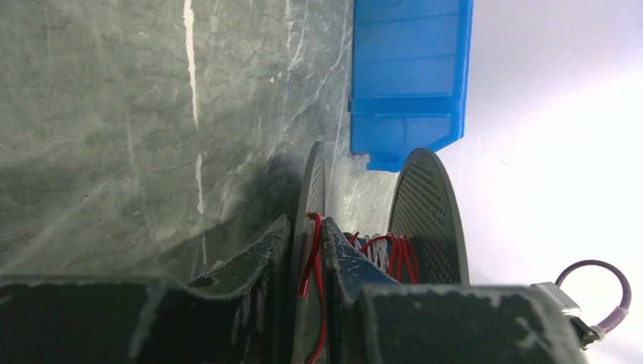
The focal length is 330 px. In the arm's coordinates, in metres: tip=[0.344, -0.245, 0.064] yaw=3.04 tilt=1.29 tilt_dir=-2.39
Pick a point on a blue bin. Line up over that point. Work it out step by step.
Blue bin: at (412, 33)
Where the gripper would land: (209, 212)
Gap right in the picture ≈ 0.202 m
Gap up in the picture ≈ 0.150 m
Picture right, in the arm's axes = (cos(yaw), sin(yaw)) = (cos(3.04), sin(3.04)) = (-0.995, 0.101)
Picture up, in the arm's axes = (-sin(yaw), cos(yaw)) = (-0.101, -0.995)
Move = gap right × picture right + gap up × picture up = 0.202 × (-0.995, 0.101) + 0.150 × (-0.101, -0.995) = (-0.216, -0.129) m
New position = tip + move = (0.344, -0.245) + (-0.216, -0.129) = (0.128, -0.374) m
Length of the move = √((-0.216)² + (-0.129)²) = 0.252 m
Lined up to begin with (within 0.02 m)? 0.252 ≥ 0.02, so no
